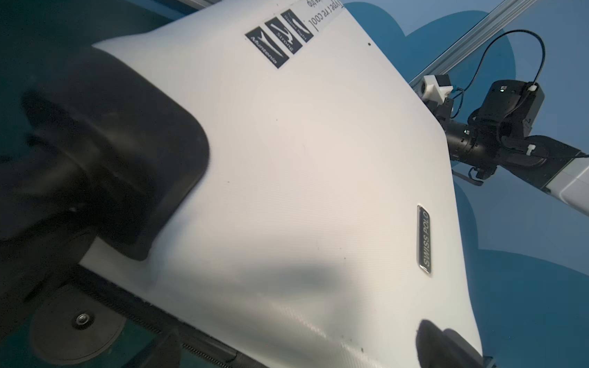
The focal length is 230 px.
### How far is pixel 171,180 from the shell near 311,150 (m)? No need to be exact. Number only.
0.08

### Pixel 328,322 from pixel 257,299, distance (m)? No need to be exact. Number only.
0.04

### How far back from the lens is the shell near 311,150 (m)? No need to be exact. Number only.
0.14

